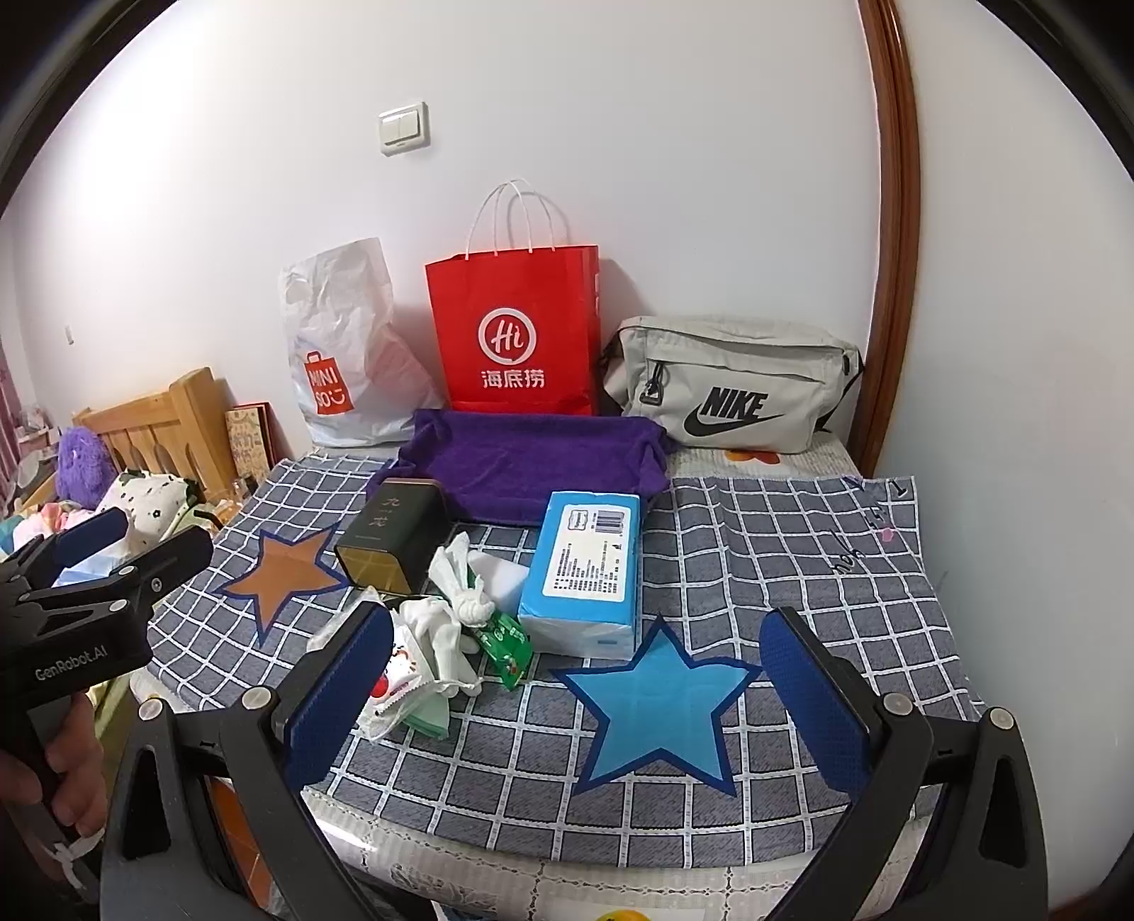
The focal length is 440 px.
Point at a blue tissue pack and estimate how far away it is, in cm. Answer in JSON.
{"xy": [580, 589], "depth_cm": 33.8}
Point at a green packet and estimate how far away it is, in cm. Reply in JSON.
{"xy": [505, 644], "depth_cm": 33.1}
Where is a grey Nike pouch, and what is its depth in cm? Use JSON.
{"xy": [758, 385], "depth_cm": 55.5}
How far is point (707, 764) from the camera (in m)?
0.255
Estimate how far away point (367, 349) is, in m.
0.545
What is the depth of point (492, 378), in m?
0.631
